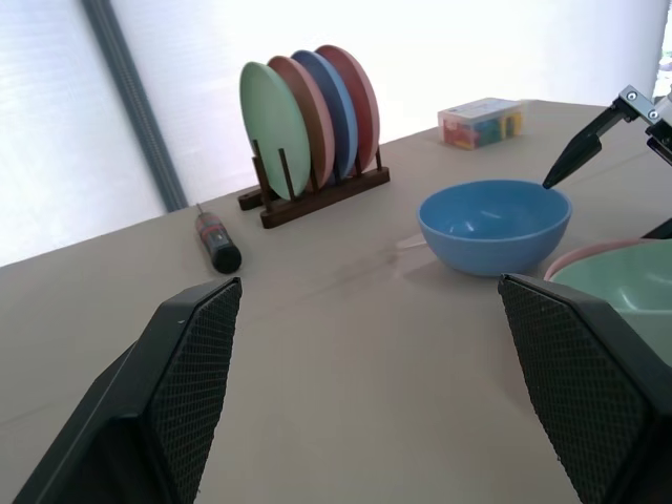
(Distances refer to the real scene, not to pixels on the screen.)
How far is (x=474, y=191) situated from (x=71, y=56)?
0.76 m

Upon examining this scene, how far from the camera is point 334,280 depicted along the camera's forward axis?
0.43 metres

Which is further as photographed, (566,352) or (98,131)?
(98,131)

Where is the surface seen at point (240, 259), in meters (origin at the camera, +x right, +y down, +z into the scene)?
(-0.113, 0.007, 0.498)

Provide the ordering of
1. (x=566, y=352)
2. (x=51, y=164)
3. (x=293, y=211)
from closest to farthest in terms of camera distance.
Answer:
(x=566, y=352)
(x=293, y=211)
(x=51, y=164)

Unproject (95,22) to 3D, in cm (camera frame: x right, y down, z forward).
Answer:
(-43.5, -41.9, 74.2)

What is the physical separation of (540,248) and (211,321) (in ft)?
1.05

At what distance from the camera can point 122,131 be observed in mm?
827

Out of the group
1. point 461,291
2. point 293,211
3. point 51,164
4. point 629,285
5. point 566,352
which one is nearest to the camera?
point 566,352

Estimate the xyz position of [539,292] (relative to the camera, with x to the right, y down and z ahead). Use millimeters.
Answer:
(42, 8, 86)

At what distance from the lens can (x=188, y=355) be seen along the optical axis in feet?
0.23

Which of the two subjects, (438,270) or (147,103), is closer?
(438,270)

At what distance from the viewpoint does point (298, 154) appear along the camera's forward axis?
0.56 meters

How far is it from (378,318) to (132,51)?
29.41 inches

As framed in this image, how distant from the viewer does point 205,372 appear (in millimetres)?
76

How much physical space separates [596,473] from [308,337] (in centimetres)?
29.9

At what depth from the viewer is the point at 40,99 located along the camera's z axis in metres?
0.75

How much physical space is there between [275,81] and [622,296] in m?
0.45

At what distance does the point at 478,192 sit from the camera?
1.421 feet

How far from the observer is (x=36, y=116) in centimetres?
75.8

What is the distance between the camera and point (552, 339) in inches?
3.16

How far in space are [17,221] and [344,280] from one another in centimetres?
73.4

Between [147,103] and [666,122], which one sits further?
[147,103]
